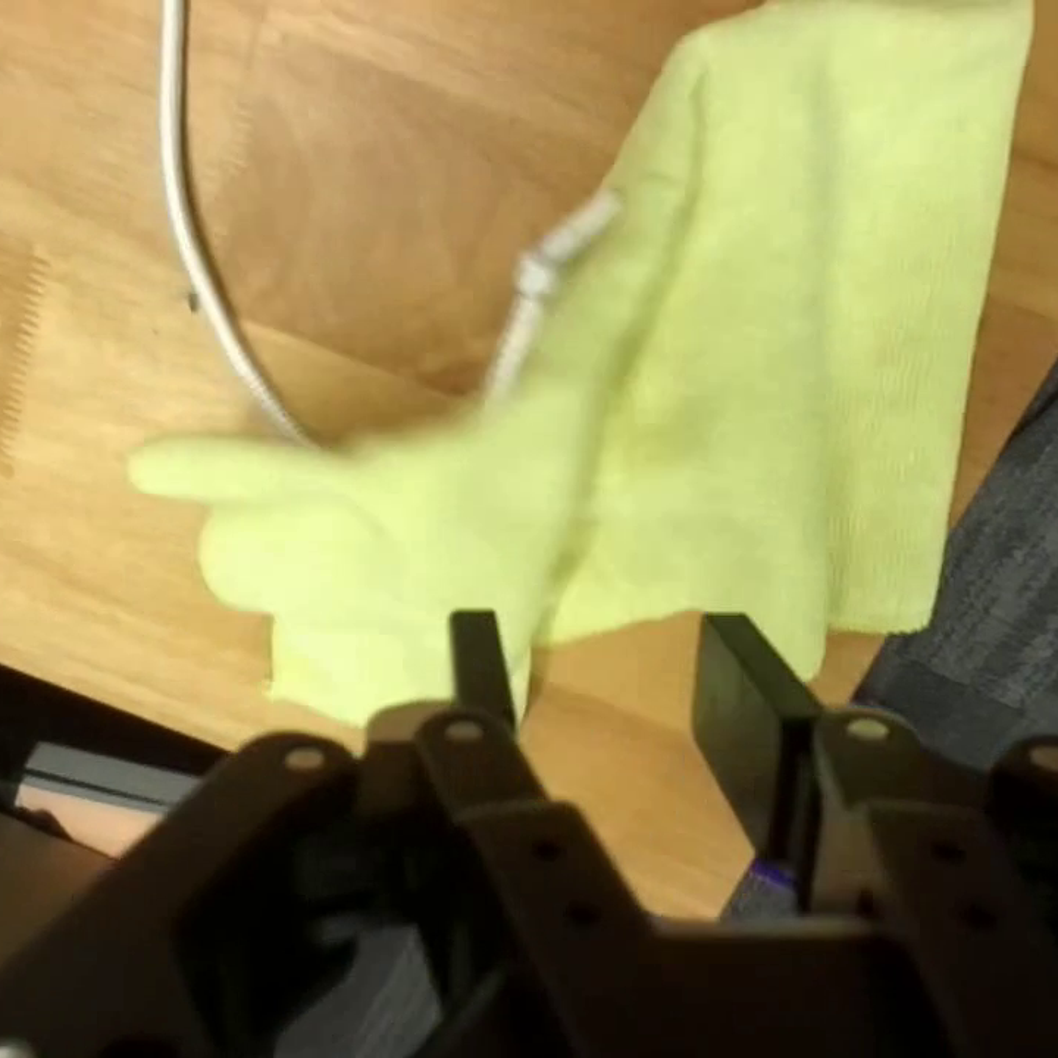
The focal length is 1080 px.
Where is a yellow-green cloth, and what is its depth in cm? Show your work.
Location: (706, 468)
Opposite edges: (308, 704), (1003, 181)
Apparent size = √((1003 − 308)² + (704 − 181)²) = 870 px
True size ≈ 25.5 cm
Distance from the camera = focal length × true size / apparent size = 1080 × 25.5 / 870 = 31.7 cm
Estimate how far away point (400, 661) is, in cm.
35.4
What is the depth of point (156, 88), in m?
0.300
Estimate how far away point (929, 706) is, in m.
1.403
